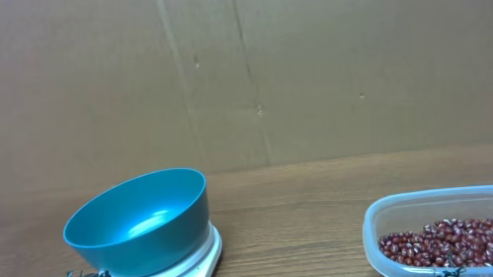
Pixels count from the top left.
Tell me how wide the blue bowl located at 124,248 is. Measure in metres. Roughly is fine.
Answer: 0.14 m
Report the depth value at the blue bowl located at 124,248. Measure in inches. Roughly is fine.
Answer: 12 in
